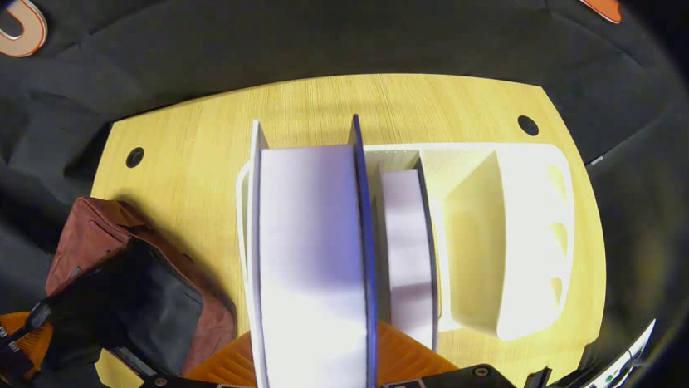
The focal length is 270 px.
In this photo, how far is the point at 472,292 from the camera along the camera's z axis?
0.944 feet

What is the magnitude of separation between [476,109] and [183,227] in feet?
1.978

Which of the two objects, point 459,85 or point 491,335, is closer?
point 491,335

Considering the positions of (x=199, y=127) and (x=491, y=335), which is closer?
(x=491, y=335)

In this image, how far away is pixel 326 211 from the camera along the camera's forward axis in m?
0.102

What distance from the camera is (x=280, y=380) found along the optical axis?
75mm

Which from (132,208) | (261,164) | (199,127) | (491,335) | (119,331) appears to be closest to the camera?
(261,164)

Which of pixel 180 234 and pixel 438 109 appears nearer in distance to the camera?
pixel 180 234

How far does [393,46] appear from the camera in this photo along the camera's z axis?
379 millimetres

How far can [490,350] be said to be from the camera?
314 mm

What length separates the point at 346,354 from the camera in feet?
0.269

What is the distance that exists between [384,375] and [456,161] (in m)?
0.231

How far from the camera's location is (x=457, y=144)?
231 millimetres

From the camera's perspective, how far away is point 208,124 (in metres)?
0.465

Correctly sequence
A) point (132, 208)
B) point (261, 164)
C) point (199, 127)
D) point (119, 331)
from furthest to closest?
point (199, 127), point (132, 208), point (119, 331), point (261, 164)

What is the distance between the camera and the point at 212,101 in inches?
19.08

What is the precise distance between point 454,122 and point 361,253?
0.446 meters

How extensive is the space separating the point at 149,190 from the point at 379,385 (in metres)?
0.529

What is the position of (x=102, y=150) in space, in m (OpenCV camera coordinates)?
(-0.607, -0.140, 0.467)

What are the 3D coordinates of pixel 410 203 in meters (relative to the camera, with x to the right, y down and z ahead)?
(0.043, 0.006, 0.171)

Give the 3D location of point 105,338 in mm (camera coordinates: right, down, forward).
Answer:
(-379, 265, 236)

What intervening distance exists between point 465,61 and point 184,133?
576 millimetres

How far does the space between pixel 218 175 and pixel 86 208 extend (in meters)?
0.251
